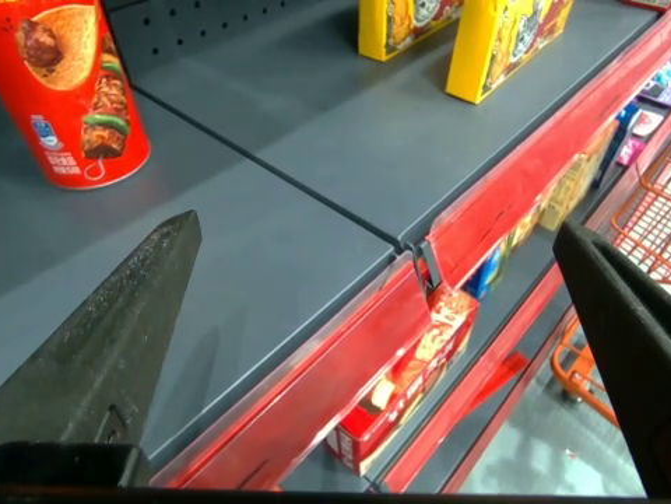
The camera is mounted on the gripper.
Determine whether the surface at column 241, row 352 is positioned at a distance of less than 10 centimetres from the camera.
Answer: no
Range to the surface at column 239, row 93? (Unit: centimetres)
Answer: About 35.8 centimetres.
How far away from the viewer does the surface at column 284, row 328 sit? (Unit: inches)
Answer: It's about 8.6 inches away.
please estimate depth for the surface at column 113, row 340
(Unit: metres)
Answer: That's 0.082 metres.
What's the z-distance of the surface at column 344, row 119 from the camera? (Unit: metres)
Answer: Approximately 0.335 metres.
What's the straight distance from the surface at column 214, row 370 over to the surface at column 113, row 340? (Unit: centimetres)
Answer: I'd say 12.8 centimetres.
